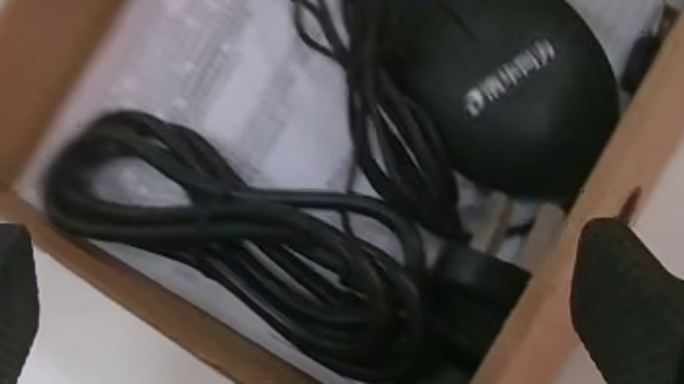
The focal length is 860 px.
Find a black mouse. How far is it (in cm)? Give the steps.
Pixel: (504, 67)
Edges: (429, 117), (583, 19)
Span in the image = √((583 - 429)² + (117 - 19)²) = 183 px
Physical span ≈ 5.0 cm
Depth = focal length · physical span / span in the image = 860 · 5.0 / 183 = 23.5 cm
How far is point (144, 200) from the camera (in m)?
0.324
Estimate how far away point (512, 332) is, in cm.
20.0
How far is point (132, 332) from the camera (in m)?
0.317
